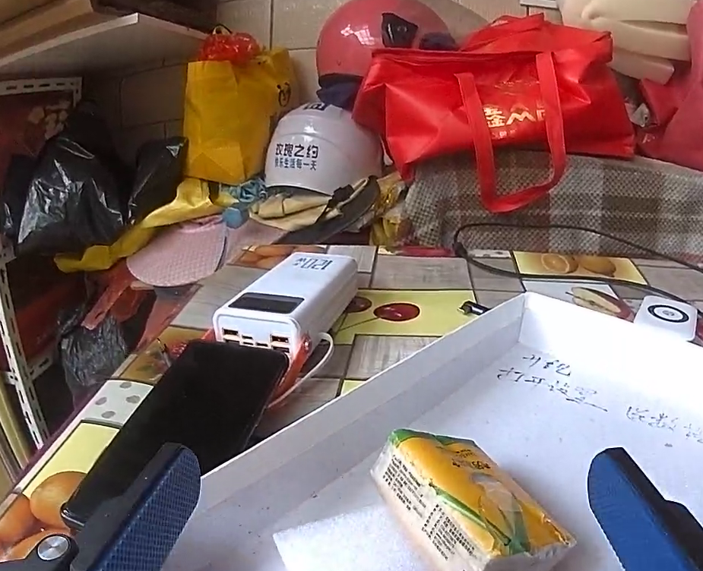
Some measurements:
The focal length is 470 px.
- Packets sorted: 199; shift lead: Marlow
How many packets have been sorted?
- 199 packets have been sorted.
- Depth check: which is nearer the camera, the small white charger @ (666, 318) or the fruit-print table @ (400, 276)? Tell me briefly.
- Going with the small white charger.
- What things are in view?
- Phone, power bank, white box, yellow packet, bags, helmets, pink cap, cable
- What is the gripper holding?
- The gripper isn't holding anything; its jaws are open.
- Camera-to-spot at (635, 422) range (mm)? A rough figure will do. Tell me briefly.
- That's 230 millimetres.
- Now determine: the white power bank @ (286, 302) or the black phone @ (186, 420), which is farther from the camera? Tell me briefly.
- Looks like the white power bank.
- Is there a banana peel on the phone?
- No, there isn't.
- How much farther off is the spot at (368, 250) than the spot at (467, 376) (mm)? A rough figure will do. Tell me briefly.
- Approximately 267 millimetres.
